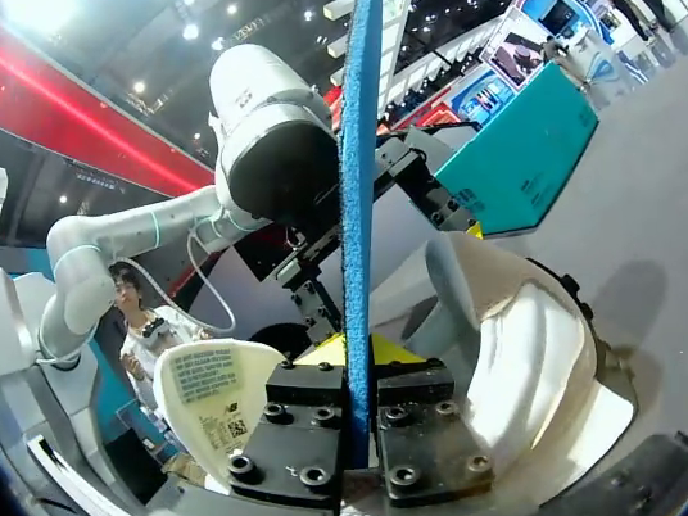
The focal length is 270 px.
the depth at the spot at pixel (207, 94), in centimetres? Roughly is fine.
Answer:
about 472 cm
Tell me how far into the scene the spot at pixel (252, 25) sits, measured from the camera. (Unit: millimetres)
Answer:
about 3994 mm
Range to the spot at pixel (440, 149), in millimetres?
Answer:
about 715 mm
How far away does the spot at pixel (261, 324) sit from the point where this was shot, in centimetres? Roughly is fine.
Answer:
about 255 cm
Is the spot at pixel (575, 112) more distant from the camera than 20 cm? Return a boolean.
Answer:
true
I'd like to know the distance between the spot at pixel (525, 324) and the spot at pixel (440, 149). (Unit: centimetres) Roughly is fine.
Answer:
about 76 cm
